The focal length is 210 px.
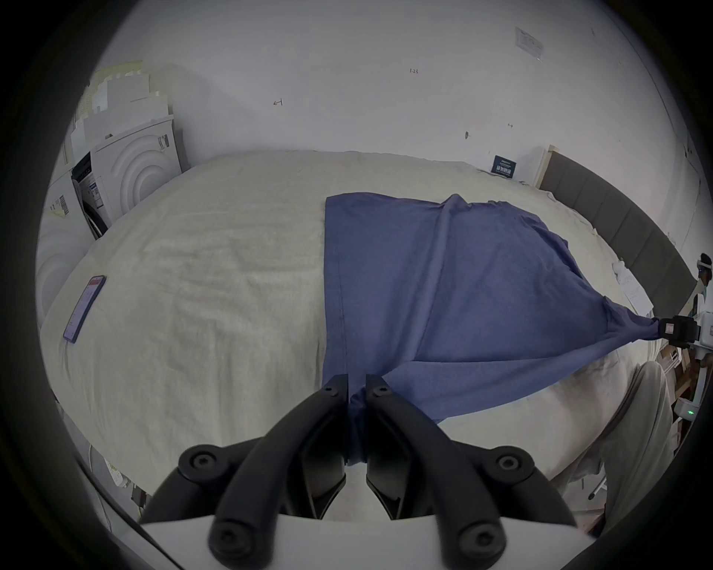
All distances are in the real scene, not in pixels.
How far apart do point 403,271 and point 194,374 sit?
0.276 meters

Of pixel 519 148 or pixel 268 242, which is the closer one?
pixel 268 242

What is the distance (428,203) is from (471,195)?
237mm

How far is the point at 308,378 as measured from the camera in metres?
0.179

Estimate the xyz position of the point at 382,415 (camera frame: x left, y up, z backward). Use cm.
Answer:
(-1.0, -5.2, -7.3)

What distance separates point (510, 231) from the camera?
0.396 meters

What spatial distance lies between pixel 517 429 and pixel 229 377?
0.980ft

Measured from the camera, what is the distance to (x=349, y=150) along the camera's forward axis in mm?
943

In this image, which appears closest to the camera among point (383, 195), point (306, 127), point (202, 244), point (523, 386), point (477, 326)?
point (523, 386)

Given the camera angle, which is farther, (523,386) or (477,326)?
(477,326)

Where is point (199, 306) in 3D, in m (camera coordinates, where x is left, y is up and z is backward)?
(0.199, -0.027, -0.217)

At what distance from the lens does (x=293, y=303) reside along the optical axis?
23.6 cm

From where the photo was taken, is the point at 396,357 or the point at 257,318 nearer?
the point at 396,357

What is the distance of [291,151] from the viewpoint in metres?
0.828

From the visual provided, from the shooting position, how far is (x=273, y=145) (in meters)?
0.894

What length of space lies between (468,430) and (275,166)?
2.685 feet

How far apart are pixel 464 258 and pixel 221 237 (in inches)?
16.32

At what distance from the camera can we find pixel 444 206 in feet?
1.353

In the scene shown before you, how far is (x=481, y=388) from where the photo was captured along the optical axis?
16.2 centimetres

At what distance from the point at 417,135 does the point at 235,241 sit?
1.042 m

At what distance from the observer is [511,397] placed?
0.159 metres

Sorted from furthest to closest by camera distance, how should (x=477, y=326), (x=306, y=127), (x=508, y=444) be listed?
(x=306, y=127) > (x=477, y=326) > (x=508, y=444)

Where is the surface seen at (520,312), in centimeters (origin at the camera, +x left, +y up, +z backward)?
(-24.1, -4.0, -25.0)
